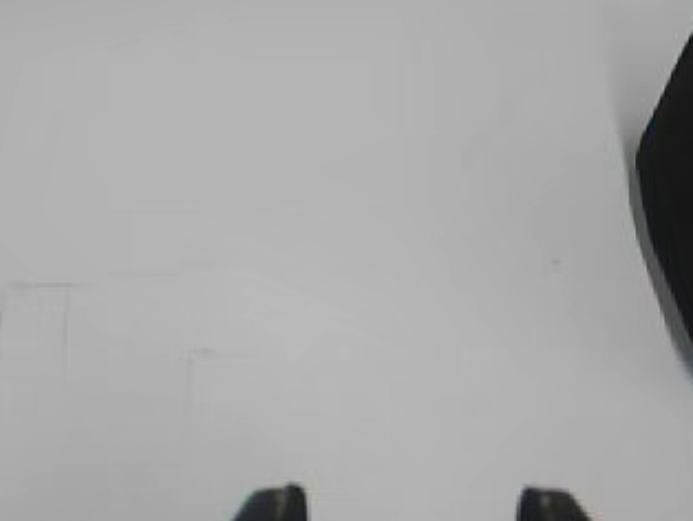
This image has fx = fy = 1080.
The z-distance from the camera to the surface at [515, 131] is 54 centimetres.
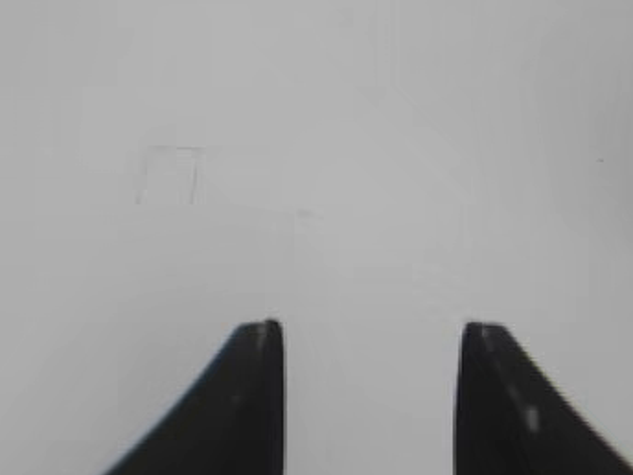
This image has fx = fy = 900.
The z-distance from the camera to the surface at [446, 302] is 42 centimetres.
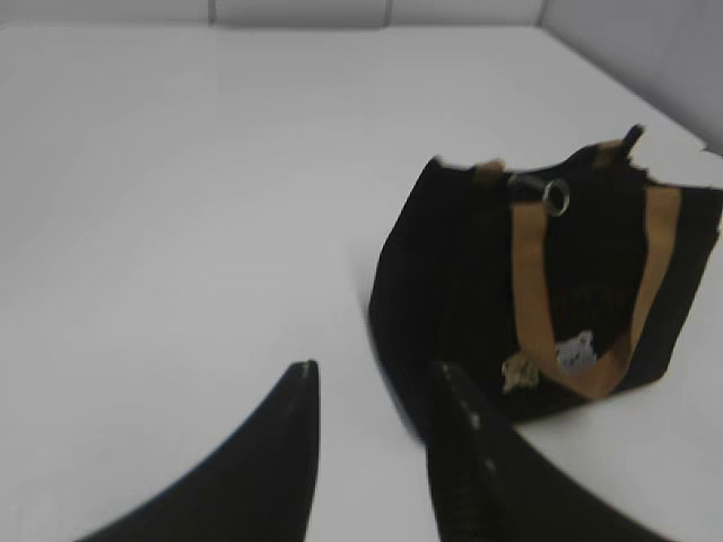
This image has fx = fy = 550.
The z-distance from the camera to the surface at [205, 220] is 55 centimetres.
